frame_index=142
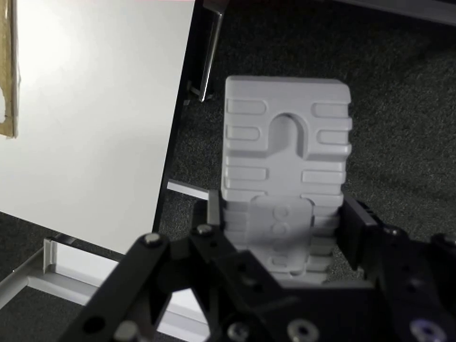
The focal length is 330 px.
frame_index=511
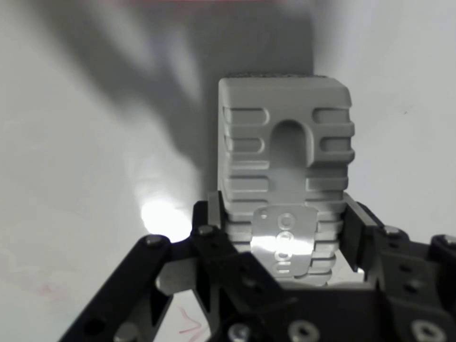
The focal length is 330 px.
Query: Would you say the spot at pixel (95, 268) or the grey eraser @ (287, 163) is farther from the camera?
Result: The spot at pixel (95, 268)
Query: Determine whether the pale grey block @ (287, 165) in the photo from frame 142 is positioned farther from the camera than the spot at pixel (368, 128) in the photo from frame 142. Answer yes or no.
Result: No
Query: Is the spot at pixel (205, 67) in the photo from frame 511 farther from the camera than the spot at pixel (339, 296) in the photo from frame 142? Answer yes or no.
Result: Yes
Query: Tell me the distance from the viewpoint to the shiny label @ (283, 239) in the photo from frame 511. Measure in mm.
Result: 150 mm
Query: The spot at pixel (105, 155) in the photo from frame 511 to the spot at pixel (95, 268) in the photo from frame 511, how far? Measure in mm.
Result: 85 mm
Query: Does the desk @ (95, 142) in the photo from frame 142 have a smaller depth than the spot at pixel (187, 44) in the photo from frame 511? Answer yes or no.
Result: No
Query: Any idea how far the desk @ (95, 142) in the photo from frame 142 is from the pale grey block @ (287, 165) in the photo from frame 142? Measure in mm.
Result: 293 mm
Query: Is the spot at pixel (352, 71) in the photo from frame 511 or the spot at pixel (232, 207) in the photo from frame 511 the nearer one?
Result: The spot at pixel (232, 207) in the photo from frame 511
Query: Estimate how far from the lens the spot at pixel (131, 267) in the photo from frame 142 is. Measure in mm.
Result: 102 mm
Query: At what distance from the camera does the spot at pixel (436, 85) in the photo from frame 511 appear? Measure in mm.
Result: 202 mm
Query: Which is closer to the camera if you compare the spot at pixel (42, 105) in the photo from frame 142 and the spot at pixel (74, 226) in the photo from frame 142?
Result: The spot at pixel (42, 105) in the photo from frame 142
